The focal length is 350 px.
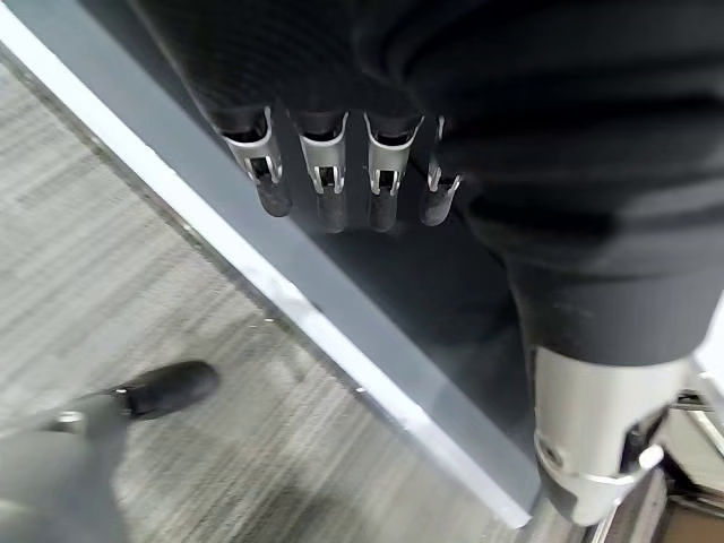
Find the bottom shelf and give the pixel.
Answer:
(294, 306)

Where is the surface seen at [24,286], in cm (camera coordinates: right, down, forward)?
(-42.3, -0.6, 43.4)

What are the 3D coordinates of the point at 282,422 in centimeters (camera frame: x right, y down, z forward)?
(-12.6, 18.9, 51.1)

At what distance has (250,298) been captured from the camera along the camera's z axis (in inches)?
20.63

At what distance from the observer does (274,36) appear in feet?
0.20

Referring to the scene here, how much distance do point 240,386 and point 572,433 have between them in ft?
1.61

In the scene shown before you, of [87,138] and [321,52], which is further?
[87,138]

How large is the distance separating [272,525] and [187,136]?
50.5 centimetres

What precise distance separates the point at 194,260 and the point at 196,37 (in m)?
0.49

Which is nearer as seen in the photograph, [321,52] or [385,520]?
[321,52]

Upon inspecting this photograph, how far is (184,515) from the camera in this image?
455 mm

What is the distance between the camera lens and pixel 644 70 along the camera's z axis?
41 mm

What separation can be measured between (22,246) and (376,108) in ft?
1.85

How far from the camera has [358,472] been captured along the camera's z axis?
1.760ft

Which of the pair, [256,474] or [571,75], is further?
[256,474]

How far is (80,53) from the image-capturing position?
0.37 meters

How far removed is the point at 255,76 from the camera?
71 millimetres

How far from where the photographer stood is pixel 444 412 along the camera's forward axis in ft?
1.46
